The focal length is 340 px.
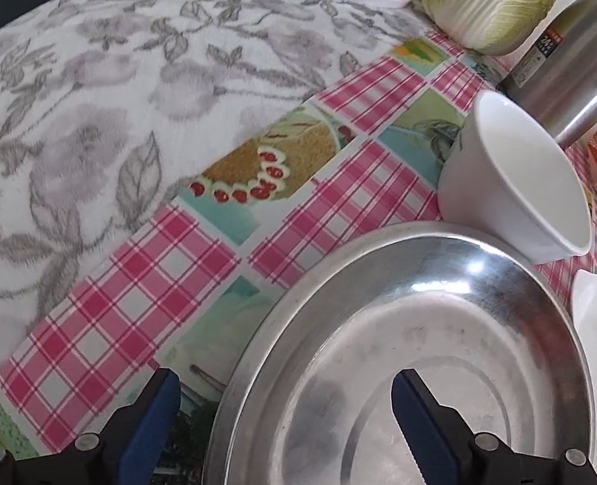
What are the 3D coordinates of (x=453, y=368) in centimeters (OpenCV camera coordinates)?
(8.3, 6.4, 15.9)

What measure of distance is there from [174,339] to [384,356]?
9.6 centimetres

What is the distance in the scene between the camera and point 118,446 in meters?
0.06

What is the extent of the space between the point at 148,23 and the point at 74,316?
24.8cm

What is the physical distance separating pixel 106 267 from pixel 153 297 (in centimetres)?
2.7

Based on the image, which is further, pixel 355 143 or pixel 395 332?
pixel 355 143

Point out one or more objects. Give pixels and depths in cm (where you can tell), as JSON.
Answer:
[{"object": "steel thermos jug", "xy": [589, 64]}, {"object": "plain white bowl", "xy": [517, 180]}, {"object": "steel plate", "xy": [395, 429]}, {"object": "checked tablecloth", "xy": [152, 264], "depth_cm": 14.3}, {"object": "grey floral cloth", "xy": [35, 124], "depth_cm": 16.0}]

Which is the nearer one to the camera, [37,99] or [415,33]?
[37,99]

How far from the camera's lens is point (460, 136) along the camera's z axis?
0.18 metres

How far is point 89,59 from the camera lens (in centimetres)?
19.5

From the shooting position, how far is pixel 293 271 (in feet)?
0.52

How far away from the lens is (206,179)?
170 millimetres

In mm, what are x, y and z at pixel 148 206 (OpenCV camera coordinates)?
(-73, -19, 156)

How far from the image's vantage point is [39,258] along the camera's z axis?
0.13m

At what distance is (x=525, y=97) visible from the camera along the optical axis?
325 millimetres

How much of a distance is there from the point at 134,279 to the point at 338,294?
0.291 ft

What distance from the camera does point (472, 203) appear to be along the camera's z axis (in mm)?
170

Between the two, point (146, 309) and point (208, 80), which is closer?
point (146, 309)
